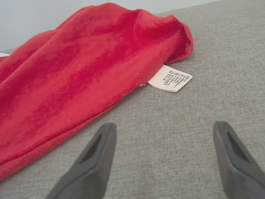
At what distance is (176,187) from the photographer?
136mm

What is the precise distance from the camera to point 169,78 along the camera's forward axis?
213mm

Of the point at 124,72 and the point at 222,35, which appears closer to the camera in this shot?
the point at 124,72

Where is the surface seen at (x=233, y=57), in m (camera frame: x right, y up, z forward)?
(0.093, 0.039, 0.214)

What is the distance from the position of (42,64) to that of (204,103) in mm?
133

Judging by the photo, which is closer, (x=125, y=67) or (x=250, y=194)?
(x=250, y=194)

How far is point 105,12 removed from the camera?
0.789ft

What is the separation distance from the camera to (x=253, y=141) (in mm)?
141

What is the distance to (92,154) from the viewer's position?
0.092 meters

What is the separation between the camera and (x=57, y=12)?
1.913 ft

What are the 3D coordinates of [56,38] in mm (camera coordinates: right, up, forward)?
(-61, 50, 220)

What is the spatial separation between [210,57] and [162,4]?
1.163ft

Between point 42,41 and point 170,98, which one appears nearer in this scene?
point 170,98

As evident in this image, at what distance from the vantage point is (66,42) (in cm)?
22.2

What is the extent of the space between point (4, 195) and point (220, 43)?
22.6 centimetres

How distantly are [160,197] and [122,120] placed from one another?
7.4 cm

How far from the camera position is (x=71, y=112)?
20.0cm

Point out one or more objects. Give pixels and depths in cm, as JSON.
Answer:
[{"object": "garment", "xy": [29, 89], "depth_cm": 20.6}]
